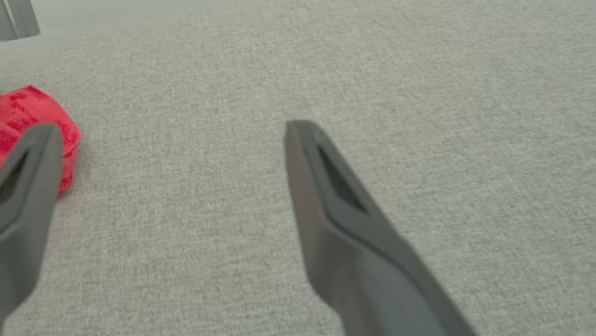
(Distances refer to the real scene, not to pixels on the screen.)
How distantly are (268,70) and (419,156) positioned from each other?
0.110 meters

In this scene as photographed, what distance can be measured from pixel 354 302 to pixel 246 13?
0.382 metres

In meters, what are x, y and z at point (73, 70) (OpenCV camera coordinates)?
(-0.154, -0.067, 0.369)

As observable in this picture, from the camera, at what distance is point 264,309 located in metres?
0.230

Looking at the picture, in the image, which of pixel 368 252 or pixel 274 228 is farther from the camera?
pixel 274 228

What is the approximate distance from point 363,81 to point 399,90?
0.81 inches

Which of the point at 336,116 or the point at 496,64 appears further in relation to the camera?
the point at 496,64

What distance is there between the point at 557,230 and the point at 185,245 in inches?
5.92

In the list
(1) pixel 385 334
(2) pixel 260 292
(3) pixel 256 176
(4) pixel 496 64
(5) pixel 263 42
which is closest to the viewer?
(1) pixel 385 334

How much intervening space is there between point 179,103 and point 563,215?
0.634ft

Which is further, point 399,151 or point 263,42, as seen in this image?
point 263,42

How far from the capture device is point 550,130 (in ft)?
1.019

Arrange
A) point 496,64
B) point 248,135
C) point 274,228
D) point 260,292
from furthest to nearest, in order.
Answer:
point 496,64, point 248,135, point 274,228, point 260,292

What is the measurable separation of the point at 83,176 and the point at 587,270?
0.218 m

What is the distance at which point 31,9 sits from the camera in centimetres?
69.2

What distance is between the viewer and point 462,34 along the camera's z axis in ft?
1.269

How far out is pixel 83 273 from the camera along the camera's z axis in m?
0.237

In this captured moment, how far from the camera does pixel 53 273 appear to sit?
236mm

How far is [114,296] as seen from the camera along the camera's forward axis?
0.230 m

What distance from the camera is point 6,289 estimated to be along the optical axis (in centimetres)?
7.7

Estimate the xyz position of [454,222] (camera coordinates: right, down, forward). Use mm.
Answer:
(63, 21, 264)

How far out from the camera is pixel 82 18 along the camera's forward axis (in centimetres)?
71.8

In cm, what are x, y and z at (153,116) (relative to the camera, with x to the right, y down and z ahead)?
(-8.2, -2.9, 32.0)
